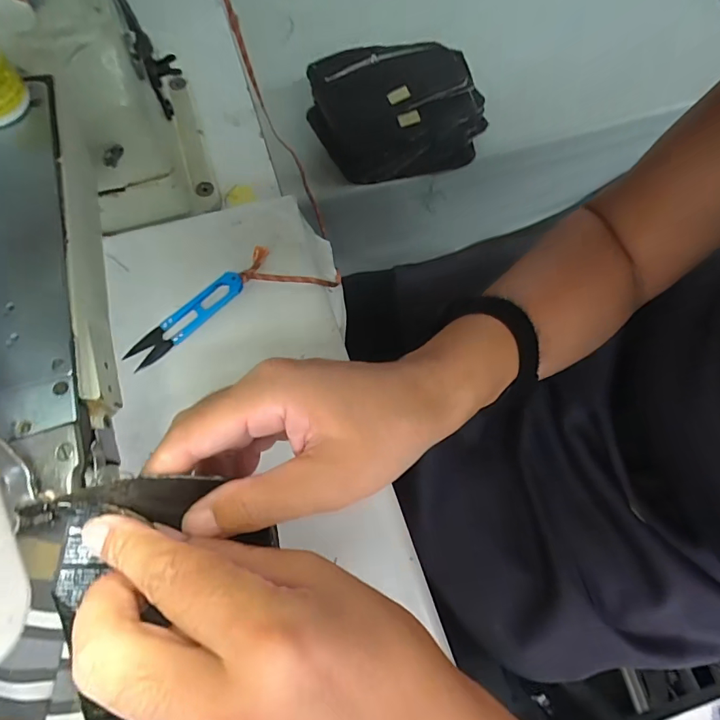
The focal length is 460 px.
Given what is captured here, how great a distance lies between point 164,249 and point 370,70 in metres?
0.435

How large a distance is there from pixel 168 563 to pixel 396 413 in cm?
10.5

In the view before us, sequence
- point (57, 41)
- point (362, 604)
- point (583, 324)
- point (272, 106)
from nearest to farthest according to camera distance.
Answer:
point (362, 604), point (57, 41), point (583, 324), point (272, 106)

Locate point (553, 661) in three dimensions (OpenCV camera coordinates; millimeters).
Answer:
(162, 252, 380)

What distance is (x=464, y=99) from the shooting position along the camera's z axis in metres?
0.623

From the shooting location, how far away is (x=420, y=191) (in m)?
0.708

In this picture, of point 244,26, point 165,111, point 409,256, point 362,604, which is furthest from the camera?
point 409,256

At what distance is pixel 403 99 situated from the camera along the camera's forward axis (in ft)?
1.991

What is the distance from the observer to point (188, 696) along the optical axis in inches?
4.82

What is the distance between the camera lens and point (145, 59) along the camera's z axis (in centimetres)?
32.1

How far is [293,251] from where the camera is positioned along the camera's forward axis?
385 mm

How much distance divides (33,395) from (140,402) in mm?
135

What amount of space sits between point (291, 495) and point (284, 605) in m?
0.054

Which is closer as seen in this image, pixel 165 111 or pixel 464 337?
pixel 464 337

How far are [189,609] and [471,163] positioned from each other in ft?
2.288

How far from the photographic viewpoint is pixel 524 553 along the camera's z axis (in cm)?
39.4

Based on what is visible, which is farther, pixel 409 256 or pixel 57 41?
pixel 409 256

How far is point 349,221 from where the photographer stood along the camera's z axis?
2.376 ft

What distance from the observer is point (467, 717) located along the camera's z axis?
15.7cm

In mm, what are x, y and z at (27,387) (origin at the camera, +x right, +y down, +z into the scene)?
(-144, 12, 196)

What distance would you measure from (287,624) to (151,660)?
3.9cm

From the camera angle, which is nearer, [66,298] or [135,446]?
[66,298]

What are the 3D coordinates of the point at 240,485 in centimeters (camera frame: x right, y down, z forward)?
(-5.0, 5.2, 19.0)
